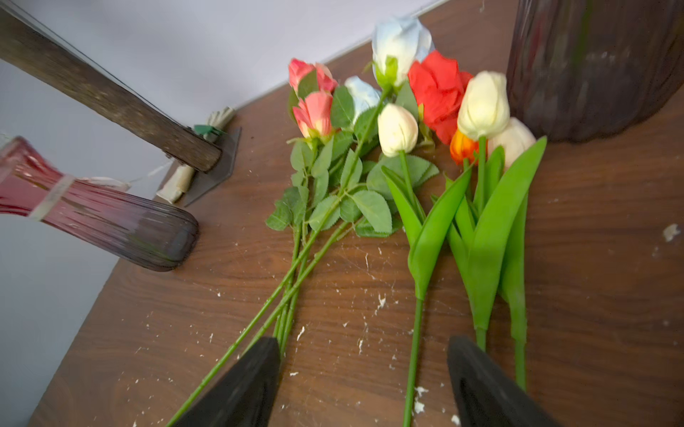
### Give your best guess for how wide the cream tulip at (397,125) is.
My estimate is 1.4 in.

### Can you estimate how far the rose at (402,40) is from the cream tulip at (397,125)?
About 3.8 in.

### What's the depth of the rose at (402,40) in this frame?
The rose at (402,40) sits about 9.8 in away.

